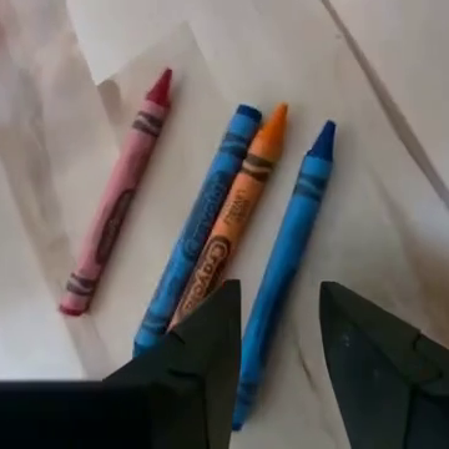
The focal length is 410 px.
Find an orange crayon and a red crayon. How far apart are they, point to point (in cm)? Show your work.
Orange crayon: at (251, 178), depth ≈ 12.0 cm
Red crayon: at (149, 120), depth ≈ 13.8 cm
Difference across the image ≈ 4.1 cm
Depth difference = 13.8 - 12.0 = 1.8 cm
Distance = √(difference across the image² + depth difference²) = √(4.1² + 1.8²) = 4.5 cm
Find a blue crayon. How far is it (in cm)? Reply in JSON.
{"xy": [243, 126], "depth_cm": 12.3}
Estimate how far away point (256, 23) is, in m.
0.13
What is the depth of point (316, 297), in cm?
11.5
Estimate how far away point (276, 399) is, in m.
0.12
